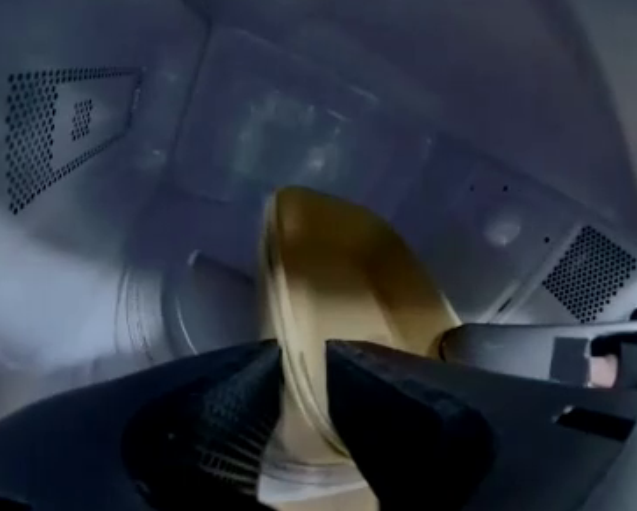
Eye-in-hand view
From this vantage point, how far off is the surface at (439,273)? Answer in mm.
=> Around 282mm.
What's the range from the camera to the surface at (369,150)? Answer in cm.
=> Around 28.9cm.
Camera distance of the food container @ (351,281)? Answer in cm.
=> Around 19.9cm.
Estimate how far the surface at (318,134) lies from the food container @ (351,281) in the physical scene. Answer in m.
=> Around 0.165m.
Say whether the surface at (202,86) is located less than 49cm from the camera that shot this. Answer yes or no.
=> Yes.
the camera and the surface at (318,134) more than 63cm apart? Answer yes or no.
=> No.
